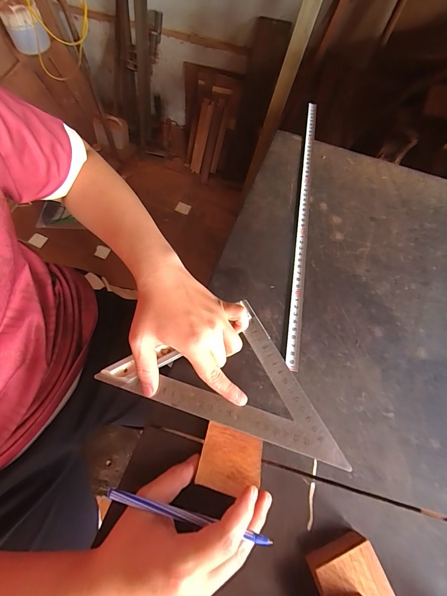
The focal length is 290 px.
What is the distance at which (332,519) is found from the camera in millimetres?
341

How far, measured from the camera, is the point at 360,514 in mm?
344

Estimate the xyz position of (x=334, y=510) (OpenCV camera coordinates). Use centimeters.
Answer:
(10.6, 20.1, 34.3)

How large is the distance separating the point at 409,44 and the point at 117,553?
1.46 metres

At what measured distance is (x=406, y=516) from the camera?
1.145ft

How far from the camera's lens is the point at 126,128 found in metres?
1.38

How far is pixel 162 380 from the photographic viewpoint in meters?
0.34

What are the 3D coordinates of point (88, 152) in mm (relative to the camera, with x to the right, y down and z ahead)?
(-184, -199, 355)

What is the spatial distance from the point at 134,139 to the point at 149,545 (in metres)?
1.76

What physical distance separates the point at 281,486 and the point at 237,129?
139.1cm

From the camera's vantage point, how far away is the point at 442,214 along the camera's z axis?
1.561 ft

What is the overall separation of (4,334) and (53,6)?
160.7 centimetres

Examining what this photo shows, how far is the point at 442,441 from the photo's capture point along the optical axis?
373 millimetres

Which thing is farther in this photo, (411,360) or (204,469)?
(411,360)

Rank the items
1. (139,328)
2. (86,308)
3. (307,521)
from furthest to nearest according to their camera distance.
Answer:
(86,308)
(307,521)
(139,328)

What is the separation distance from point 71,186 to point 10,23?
1.18 m

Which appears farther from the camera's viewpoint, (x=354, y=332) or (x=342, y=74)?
(x=342, y=74)

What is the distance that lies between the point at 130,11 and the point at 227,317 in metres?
1.58

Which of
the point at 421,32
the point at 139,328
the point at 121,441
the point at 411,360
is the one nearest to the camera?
the point at 139,328

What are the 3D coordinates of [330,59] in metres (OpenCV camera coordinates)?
(0.401, -0.913, 1.009)

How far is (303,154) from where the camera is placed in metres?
0.48

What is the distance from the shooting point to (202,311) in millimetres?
320

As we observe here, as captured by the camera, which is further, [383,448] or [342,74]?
[342,74]
